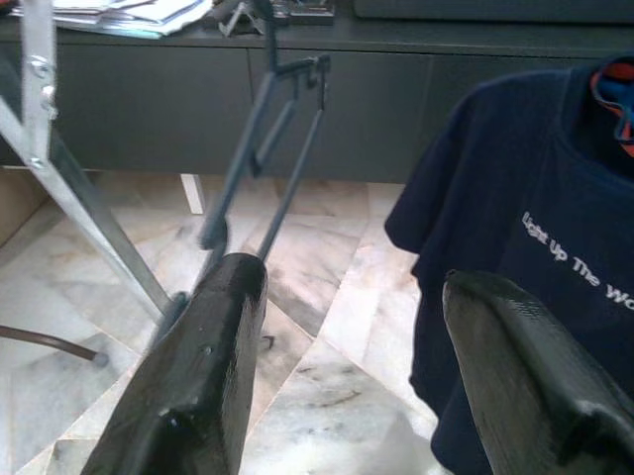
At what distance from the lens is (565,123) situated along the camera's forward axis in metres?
0.29

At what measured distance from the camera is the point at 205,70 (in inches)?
34.58

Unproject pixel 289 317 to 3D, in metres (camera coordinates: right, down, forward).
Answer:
(-0.078, 0.197, 1.020)

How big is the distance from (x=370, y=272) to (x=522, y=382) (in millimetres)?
1073

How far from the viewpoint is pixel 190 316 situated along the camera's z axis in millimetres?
70

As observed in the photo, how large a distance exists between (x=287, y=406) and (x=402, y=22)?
876 millimetres

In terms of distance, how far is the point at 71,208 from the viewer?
0.30 meters

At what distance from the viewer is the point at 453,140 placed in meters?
0.38

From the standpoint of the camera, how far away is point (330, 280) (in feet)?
3.64

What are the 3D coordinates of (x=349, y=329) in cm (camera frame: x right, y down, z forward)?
(6.9, 22.0, 99.2)

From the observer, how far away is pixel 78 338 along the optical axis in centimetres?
96.3

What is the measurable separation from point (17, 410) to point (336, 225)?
89.9 centimetres

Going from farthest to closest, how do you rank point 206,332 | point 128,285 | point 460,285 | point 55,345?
point 55,345
point 128,285
point 460,285
point 206,332

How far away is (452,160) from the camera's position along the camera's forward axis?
39.1 centimetres

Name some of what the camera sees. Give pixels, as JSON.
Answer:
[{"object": "navy T-shirt", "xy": [514, 247]}, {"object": "hanger", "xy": [282, 129]}]

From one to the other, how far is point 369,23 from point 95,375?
992 millimetres

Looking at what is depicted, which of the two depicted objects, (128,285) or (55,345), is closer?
(128,285)

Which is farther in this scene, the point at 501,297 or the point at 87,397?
the point at 87,397
